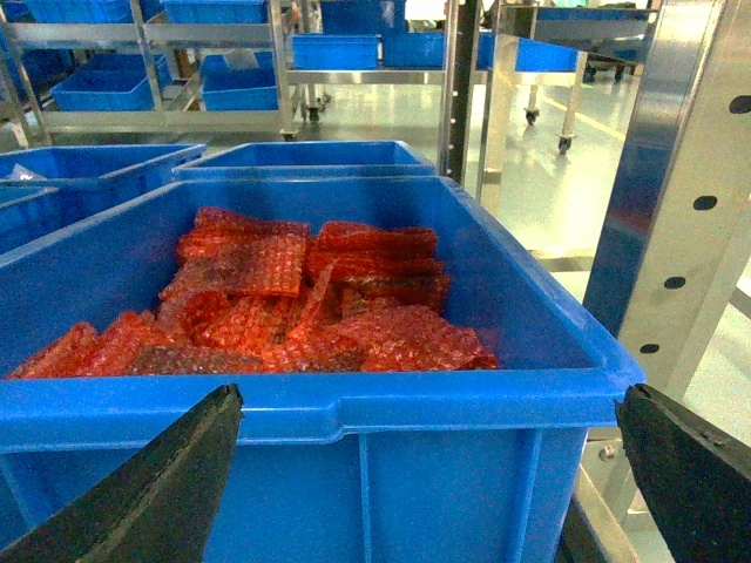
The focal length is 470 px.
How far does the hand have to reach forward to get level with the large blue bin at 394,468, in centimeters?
5.1 centimeters
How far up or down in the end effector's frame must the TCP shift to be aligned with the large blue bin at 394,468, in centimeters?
down: 8.5 centimeters
